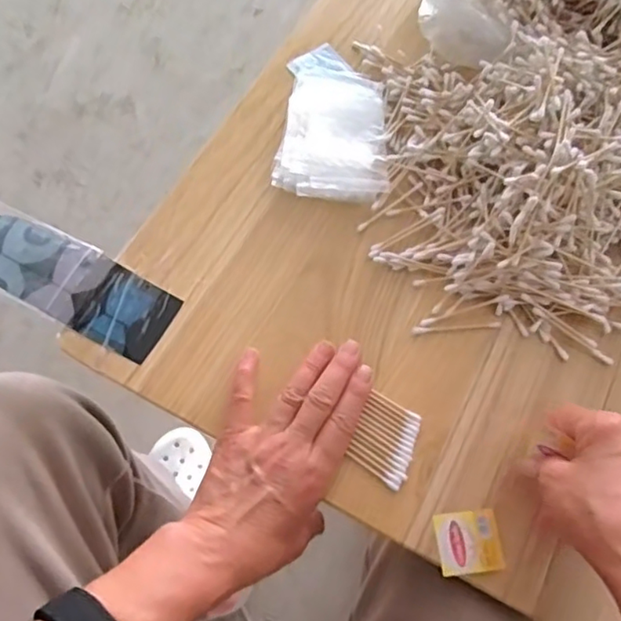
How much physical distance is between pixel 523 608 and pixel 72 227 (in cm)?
93.0

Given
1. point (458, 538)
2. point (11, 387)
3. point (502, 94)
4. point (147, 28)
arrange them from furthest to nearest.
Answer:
1. point (147, 28)
2. point (502, 94)
3. point (11, 387)
4. point (458, 538)

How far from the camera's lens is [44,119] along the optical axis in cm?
115.6

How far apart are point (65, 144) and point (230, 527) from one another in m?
0.978

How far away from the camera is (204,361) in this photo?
448 millimetres

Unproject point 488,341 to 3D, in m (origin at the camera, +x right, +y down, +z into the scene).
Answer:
(0.140, 0.024, 0.468)

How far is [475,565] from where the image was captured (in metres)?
0.400

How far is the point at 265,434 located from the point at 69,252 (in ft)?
0.701

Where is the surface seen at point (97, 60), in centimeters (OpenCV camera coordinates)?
(-43.4, -50.9, 121.4)

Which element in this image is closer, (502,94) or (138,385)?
(138,385)

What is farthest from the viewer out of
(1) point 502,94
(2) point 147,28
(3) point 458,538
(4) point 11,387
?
(2) point 147,28

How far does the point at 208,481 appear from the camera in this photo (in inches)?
15.69

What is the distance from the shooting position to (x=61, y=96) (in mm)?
1177

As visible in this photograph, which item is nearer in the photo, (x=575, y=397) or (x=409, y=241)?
(x=575, y=397)

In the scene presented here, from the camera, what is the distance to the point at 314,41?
1.902 ft

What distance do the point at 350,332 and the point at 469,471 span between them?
13.4 cm

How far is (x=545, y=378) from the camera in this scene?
45.9 cm

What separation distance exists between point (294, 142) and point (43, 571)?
37.6 centimetres

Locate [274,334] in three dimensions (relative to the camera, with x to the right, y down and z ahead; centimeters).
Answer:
(-2.7, 1.8, 45.8)

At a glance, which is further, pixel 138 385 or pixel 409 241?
pixel 409 241

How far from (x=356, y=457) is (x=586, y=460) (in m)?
0.150

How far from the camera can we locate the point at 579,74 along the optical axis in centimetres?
48.1

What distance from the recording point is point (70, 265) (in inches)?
18.31
